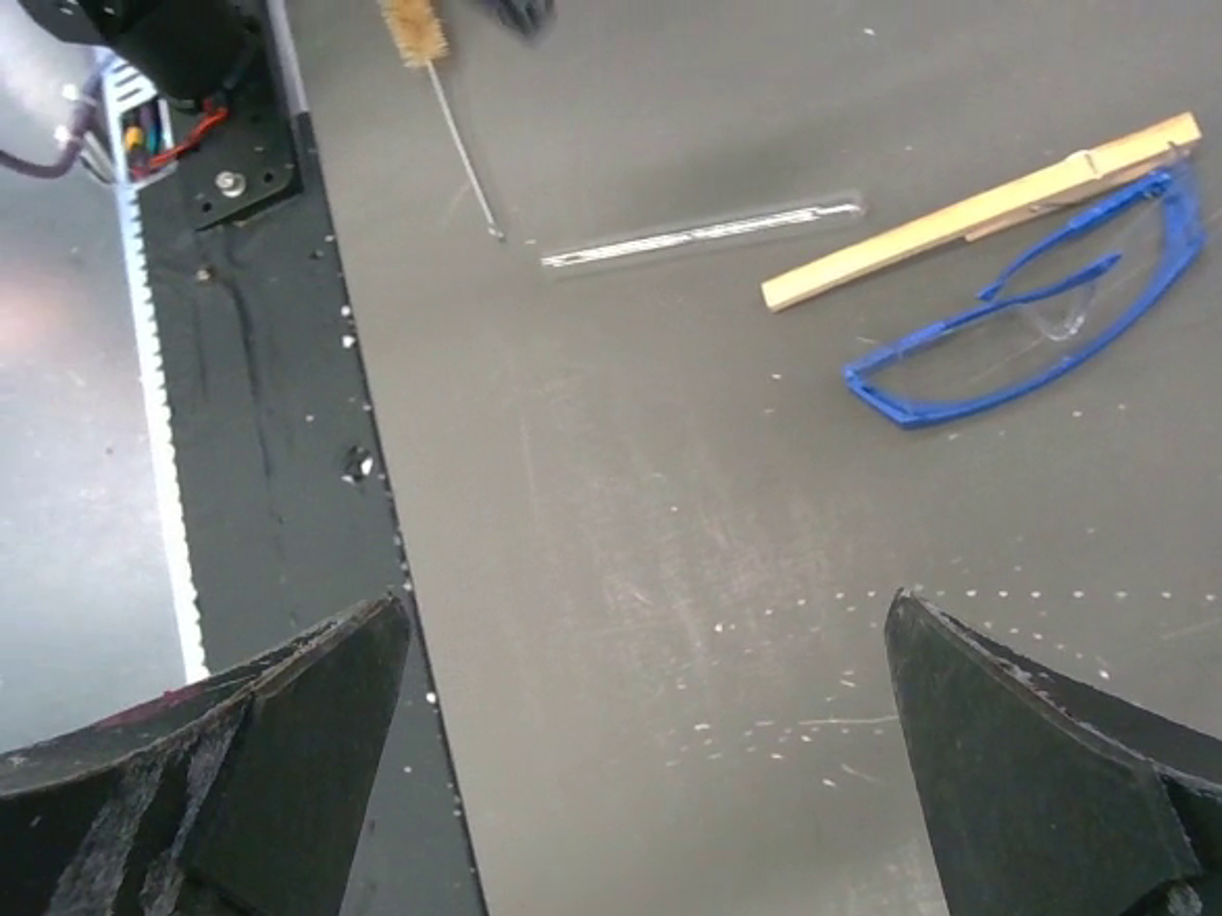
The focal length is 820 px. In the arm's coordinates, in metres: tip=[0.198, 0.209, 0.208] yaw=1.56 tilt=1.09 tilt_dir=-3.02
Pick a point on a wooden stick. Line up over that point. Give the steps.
Wooden stick: at (1121, 161)
Spot straight below the gripper: (761, 647)
Offset right in the picture ~ 0.148 m
Offset up in the picture ~ 0.189 m
Picture right, in the arm's axes = (cos(yaw), sin(yaw)) = (cos(1.56), sin(1.56)) = (0.011, 1.000)
Picture up, in the arm's axes = (-sin(yaw), cos(yaw)) = (-1.000, 0.011)
Move = offset right * picture right + offset up * picture up = 0.148 * (0.011, 1.000) + 0.189 * (-1.000, 0.011) = (-0.187, 0.150) m
New position = tip + move = (0.198, 0.209) + (-0.187, 0.150) = (0.011, 0.359) m
Distance to move = sqrt((-0.187)**2 + 0.150**2) = 0.240 m
Lined up to begin with (within 0.02 m)? 0.240 >= 0.02, so no
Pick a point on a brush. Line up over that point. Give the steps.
Brush: at (427, 40)
Spot straight below the gripper: (761, 647)
Offset right in the picture ~ -0.167 m
Offset up in the picture ~ 0.311 m
Picture right, in the arm's axes = (cos(yaw), sin(yaw)) = (cos(1.56), sin(1.56)) = (0.011, 1.000)
Picture up, in the arm's axes = (-sin(yaw), cos(yaw)) = (-1.000, 0.011)
Move = offset right * picture right + offset up * picture up = -0.167 * (0.011, 1.000) + 0.311 * (-1.000, 0.011) = (-0.313, -0.164) m
New position = tip + move = (0.198, 0.209) + (-0.313, -0.164) = (-0.115, 0.045) m
Distance to move = sqrt((-0.313)**2 + (-0.164)**2) = 0.353 m
Lined up to begin with (within 0.02 m)? 0.353 >= 0.02, so no
